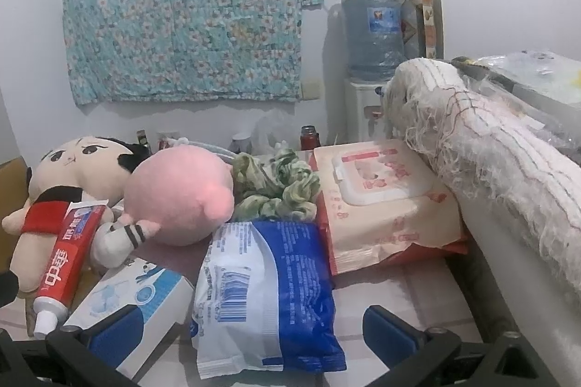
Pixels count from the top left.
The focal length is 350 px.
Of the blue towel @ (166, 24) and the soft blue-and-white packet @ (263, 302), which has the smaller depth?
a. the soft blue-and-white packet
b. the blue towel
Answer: a
